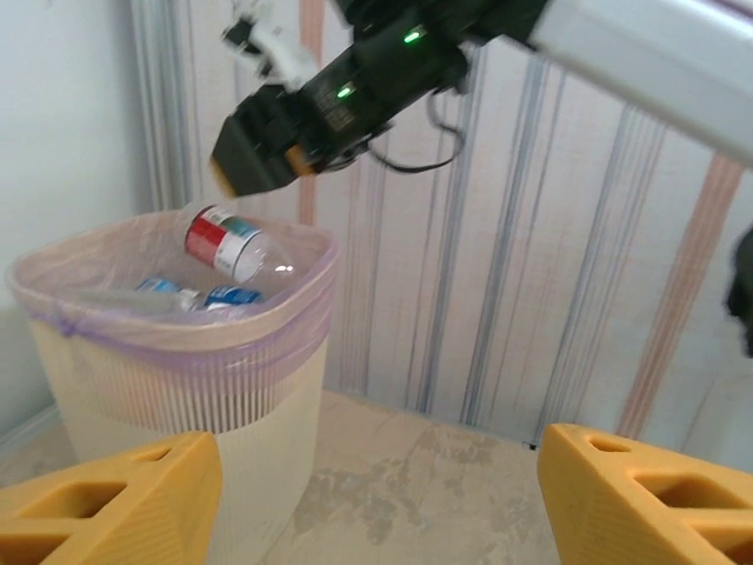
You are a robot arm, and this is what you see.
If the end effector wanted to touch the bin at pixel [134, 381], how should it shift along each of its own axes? 0.171 m left / 0.136 m down / 0.189 m forward
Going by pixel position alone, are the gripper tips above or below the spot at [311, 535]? above
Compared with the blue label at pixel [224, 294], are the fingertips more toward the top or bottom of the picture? bottom
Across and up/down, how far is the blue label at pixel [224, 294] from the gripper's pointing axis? 0.158 m left / 0.153 m down
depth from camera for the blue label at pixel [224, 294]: about 0.479 m
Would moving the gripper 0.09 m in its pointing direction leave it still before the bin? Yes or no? yes
